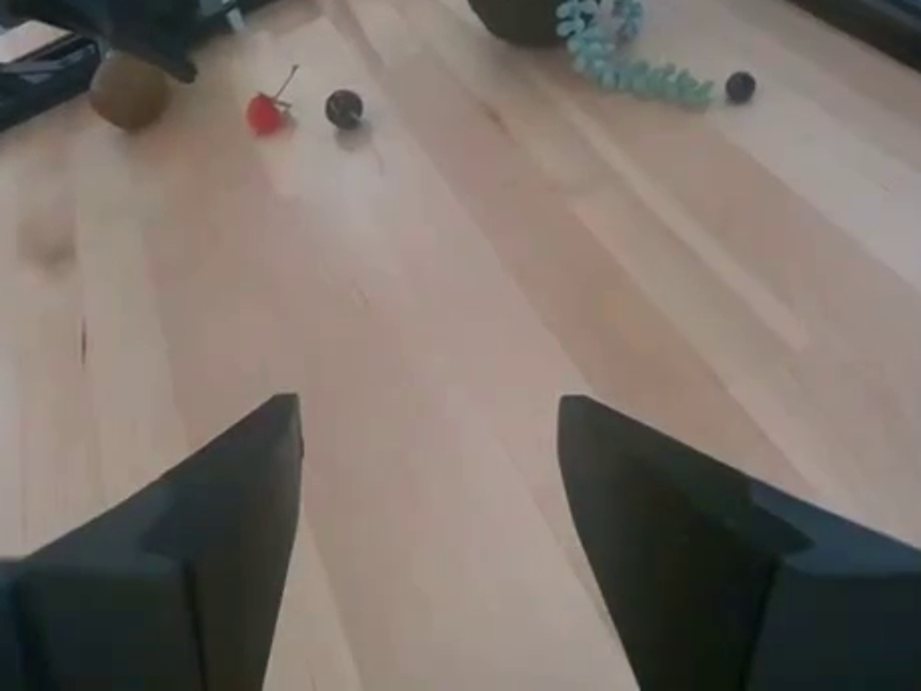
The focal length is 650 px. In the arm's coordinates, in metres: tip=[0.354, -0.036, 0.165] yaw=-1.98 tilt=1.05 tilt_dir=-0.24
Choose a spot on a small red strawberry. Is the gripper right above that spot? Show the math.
Small red strawberry: at (269, 109)
Going straight down, the gripper lands at: (519, 655)
Offset right in the image ≈ -0.119 m
Offset up in the image ≈ 0.340 m
Image right, in the arm's axes = (cos(yaw), sin(yaw)) = (cos(-1.98), sin(-1.98)) = (-0.398, -0.917)
Image up, in the arm's axes = (-sin(yaw), cos(yaw)) = (0.917, -0.398)
Move = offset right × image right + offset up × image up = -0.119 × (-0.398, -0.917) + 0.340 × (0.917, -0.398) = (0.359, -0.026) m
Target = tip + move = (0.354, -0.036) + (0.359, -0.026) = (0.713, -0.062) m
Length of the move = √(0.359² + (-0.026)²) = 0.360 m
Lined up (within 0.02 m)? 0.360 ≥ 0.02, so no
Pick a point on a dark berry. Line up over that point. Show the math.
Dark berry: at (343, 107)
Going straight down, the gripper lands at: (519, 655)
Offset right in the image ≈ -0.064 m
Offset up in the image ≈ 0.316 m
Image right, in the arm's axes = (cos(yaw), sin(yaw)) = (cos(-1.98), sin(-1.98)) = (-0.398, -0.917)
Image up, in the arm's axes = (-sin(yaw), cos(yaw)) = (0.917, -0.398)
Move = offset right × image right + offset up × image up = -0.064 × (-0.398, -0.917) + 0.316 × (0.917, -0.398) = (0.315, -0.067) m
Target = tip + move = (0.354, -0.036) + (0.315, -0.067) = (0.669, -0.103) m
Length of the move = √(0.315² + (-0.067)²) = 0.322 m
Already lined up (within 0.02 m)? 0.322 ≥ 0.02, so no
